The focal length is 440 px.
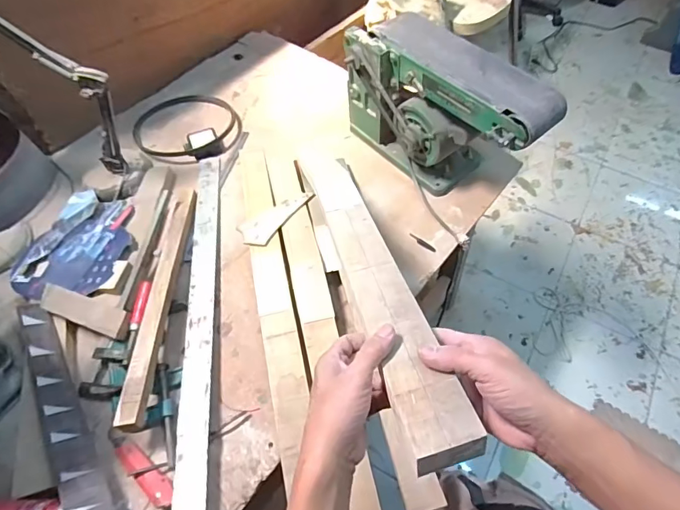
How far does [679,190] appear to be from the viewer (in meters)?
1.737

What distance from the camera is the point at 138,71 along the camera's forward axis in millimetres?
1112

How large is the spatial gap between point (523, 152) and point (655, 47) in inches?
36.93

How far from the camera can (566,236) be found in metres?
1.679

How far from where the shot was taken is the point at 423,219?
0.936m

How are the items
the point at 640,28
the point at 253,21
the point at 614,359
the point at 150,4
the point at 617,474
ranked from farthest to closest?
the point at 640,28, the point at 614,359, the point at 253,21, the point at 150,4, the point at 617,474

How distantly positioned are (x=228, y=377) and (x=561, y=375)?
45.40 inches

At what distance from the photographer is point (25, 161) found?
1008 mm

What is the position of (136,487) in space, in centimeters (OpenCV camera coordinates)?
(-30.2, 35.1, 71.1)

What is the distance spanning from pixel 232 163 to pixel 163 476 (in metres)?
0.644

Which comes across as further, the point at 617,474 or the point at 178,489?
the point at 178,489

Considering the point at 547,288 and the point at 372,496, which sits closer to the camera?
the point at 372,496

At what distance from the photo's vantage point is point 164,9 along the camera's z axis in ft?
3.553

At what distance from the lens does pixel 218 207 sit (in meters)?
0.984

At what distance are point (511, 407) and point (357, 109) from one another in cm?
80.6

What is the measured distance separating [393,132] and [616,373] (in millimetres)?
1150

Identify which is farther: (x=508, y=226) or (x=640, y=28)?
(x=640, y=28)

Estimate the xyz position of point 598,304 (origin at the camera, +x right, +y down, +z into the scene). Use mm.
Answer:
(945, 180, 1521)

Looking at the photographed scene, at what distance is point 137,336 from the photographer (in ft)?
2.589

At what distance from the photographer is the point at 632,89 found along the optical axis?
2028 millimetres

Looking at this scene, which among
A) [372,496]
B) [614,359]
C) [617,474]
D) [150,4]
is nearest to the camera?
[617,474]

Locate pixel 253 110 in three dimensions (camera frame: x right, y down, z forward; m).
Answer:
(-0.212, -0.362, 1.146)

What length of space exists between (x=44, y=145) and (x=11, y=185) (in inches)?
7.53
